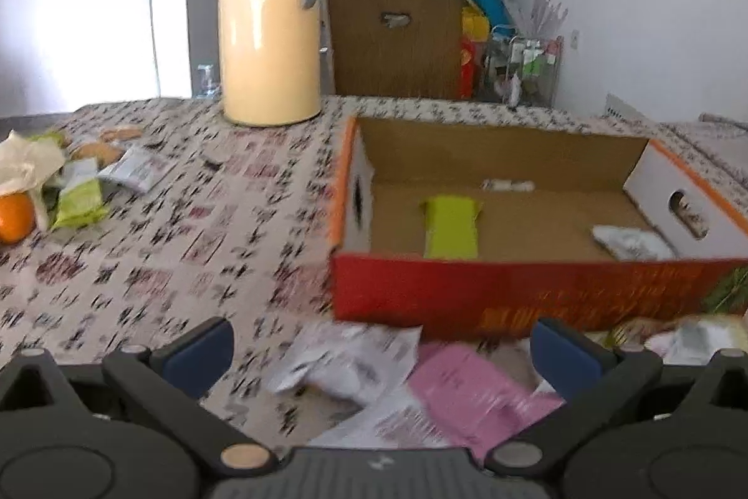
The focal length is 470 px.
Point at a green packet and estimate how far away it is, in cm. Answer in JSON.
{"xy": [451, 227], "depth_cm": 36.1}
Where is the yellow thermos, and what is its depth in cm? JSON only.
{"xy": [268, 19], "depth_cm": 53.0}
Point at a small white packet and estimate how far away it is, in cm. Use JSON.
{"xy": [507, 185], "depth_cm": 46.8}
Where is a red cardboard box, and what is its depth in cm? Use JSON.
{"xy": [548, 293], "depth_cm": 25.5}
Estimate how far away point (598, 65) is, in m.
1.634
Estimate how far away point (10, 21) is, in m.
2.241
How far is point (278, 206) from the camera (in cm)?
41.9
